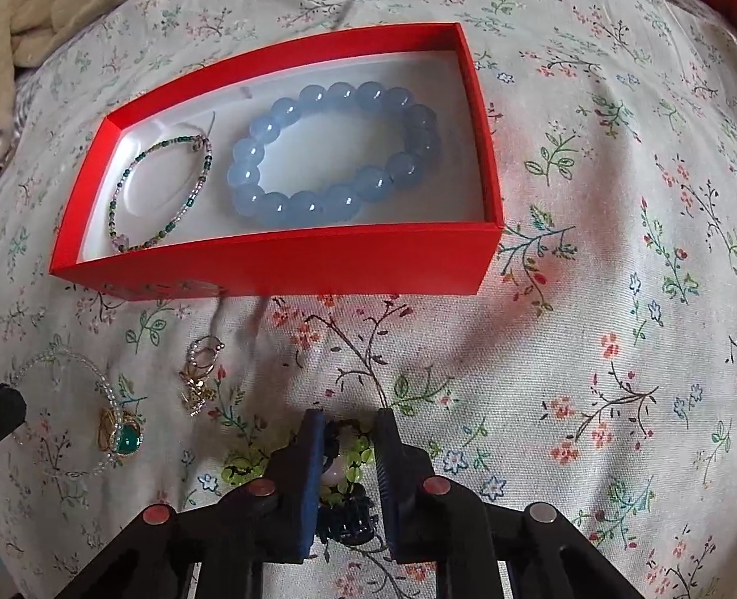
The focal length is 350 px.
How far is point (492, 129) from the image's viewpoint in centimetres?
14.9

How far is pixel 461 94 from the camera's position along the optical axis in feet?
0.34

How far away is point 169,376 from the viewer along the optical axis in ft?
0.47

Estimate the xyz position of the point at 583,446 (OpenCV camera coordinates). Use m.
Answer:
(0.083, 0.053, 0.106)

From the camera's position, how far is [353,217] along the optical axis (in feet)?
0.34

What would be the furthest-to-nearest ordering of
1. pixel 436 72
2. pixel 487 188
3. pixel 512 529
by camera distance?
pixel 436 72
pixel 487 188
pixel 512 529

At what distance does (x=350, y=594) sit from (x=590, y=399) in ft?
0.39

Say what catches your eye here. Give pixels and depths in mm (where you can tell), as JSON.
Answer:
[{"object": "green stone", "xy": [122, 436], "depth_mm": 138}, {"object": "dark claw-like clip", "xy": [348, 522], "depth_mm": 100}, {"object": "chunky pale blue bead bracelet", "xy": [333, 155]}]

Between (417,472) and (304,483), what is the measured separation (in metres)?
0.03

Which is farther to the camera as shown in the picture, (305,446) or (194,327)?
(194,327)

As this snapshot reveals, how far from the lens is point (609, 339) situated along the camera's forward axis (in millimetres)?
114

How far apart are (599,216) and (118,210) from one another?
0.22 metres

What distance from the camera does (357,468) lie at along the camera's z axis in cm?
11.2

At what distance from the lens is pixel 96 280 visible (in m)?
0.12

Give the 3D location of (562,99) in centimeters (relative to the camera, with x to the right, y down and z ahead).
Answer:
(10.8, -11.3, 14.9)

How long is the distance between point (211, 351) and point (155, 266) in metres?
0.05

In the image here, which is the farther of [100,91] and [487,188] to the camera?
[100,91]

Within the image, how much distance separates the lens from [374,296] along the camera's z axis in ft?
0.45
